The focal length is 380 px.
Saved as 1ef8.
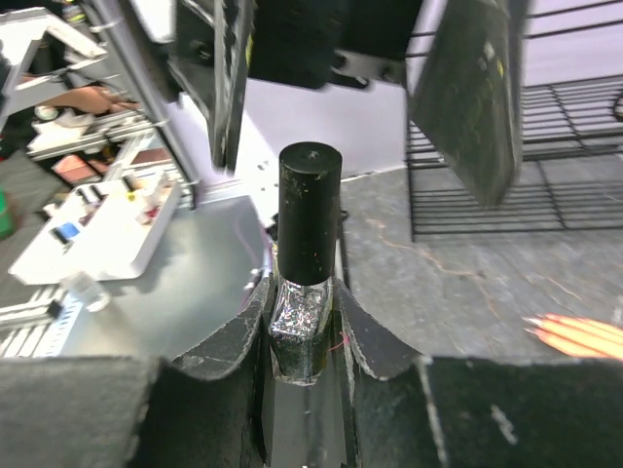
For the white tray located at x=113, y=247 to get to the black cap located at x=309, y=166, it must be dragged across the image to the right.
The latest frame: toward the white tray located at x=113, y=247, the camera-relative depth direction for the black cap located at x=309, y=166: farther
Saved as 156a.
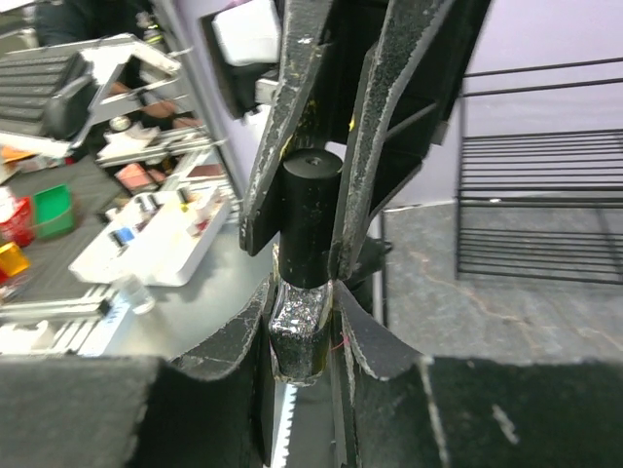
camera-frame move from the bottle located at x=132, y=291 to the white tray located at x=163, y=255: 18 mm right, 58 mm up and 90 mm forward
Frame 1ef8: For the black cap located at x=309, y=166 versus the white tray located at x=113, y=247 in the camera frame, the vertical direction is up.
